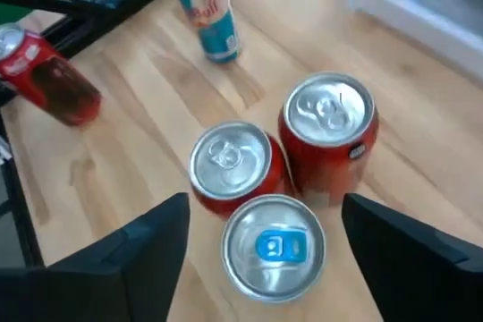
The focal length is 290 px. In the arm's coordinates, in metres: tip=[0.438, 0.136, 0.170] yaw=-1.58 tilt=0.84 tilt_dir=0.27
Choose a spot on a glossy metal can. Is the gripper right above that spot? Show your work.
Glossy metal can: at (275, 236)
Spot straight below the gripper: (292, 230)
Error right in the picture ≈ -0.009 m
Error up in the picture ≈ -0.002 m
Picture right, in the arm's axes = (cos(yaw), sin(yaw)) = (cos(-1.58), sin(-1.58)) = (-0.009, -1.000)
Picture up, in the arm's axes = (-sin(yaw), cos(yaw)) = (1.000, -0.009)
Move = error right × picture right + error up × picture up = -0.009 × (-0.009, -1.000) + (-0.002) × (1.000, -0.009) = (-0.002, 0.009) m
Target = tip + move = (0.438, 0.136) + (-0.002, 0.009) = (0.436, 0.145) m
Length of the move = √((-0.002)² + 0.009²) = 0.009 m
Lined up (within 0.02 m)? 0.009 < 0.02, so yes
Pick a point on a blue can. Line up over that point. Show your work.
Blue can: at (208, 21)
Spot straight below the gripper: (292, 230)
Error right in the picture ≈ -0.085 m
Error up in the picture ≈ 0.241 m
Picture right, in the arm's axes = (cos(yaw), sin(yaw)) = (cos(-1.58), sin(-1.58)) = (-0.009, -1.000)
Picture up, in the arm's axes = (-sin(yaw), cos(yaw)) = (1.000, -0.009)
Move = error right × picture right + error up × picture up = -0.085 × (-0.009, -1.000) + 0.241 × (1.000, -0.009) = (0.242, 0.083) m
Target = tip + move = (0.438, 0.136) + (0.242, 0.083) = (0.680, 0.219) m
Length of the move = √(0.242² + 0.083²) = 0.256 m
Lined up to begin with (within 0.02 m)? 0.256 ≥ 0.02, so no
